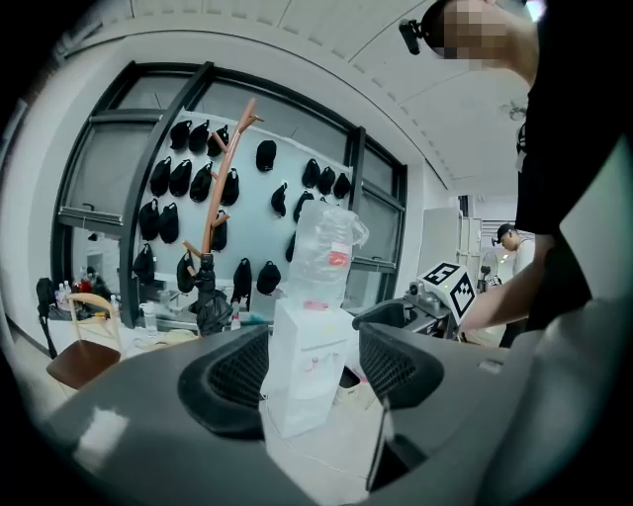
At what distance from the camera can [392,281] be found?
6.084 ft

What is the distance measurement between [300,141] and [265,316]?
5.275ft

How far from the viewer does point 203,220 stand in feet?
2.862

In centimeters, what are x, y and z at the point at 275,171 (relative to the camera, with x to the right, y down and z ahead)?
(-33.2, -64.7, 108.5)

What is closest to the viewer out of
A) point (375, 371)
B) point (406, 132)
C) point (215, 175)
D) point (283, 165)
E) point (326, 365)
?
point (375, 371)

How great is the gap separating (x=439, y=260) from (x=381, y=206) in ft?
3.058

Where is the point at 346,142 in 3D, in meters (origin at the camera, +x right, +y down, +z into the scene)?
(0.335, -1.245, 1.456)

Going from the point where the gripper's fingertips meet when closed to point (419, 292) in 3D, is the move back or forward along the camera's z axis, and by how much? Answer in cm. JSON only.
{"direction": "forward", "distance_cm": 10.9}

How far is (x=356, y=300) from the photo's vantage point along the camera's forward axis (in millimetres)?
1736

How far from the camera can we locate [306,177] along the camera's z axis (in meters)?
1.186

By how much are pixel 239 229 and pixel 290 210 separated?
1.373ft

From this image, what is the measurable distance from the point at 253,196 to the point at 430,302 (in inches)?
46.00

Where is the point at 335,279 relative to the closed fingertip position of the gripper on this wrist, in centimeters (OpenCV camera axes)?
(7.0, 6.0, 50.5)

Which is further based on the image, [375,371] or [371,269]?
[371,269]

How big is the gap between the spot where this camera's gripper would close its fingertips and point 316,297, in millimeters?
516

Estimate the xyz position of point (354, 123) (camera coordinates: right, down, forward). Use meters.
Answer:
(0.415, -1.436, 1.324)

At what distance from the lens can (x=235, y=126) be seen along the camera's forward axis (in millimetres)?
882

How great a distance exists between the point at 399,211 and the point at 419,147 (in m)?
0.946

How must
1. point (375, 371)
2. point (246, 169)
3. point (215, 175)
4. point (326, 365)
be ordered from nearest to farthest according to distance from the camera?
1. point (375, 371)
2. point (215, 175)
3. point (326, 365)
4. point (246, 169)

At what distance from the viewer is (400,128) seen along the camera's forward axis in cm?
129.7

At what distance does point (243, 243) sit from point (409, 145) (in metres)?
2.170

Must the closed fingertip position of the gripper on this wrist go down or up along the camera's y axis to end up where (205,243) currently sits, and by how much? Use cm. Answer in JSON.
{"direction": "up", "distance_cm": 8.3}

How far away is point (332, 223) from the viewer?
1.926 feet

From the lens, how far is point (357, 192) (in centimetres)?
136.3

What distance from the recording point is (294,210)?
3.904 feet

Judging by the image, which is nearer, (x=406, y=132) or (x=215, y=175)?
(x=215, y=175)

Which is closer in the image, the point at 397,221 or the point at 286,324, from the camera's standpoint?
the point at 286,324
